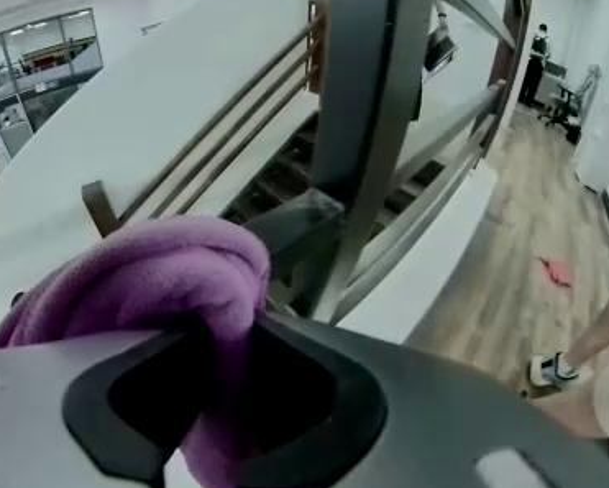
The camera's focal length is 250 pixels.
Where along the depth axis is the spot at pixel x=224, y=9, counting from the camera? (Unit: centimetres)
102.6 cm
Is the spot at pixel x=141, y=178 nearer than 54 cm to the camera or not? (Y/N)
N
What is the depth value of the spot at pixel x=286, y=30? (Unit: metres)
1.409 m
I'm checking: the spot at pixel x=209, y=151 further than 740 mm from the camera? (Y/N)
Y
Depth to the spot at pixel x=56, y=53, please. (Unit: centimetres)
292.3 cm
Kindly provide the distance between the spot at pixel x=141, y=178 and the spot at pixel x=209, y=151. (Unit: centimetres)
51.9 cm
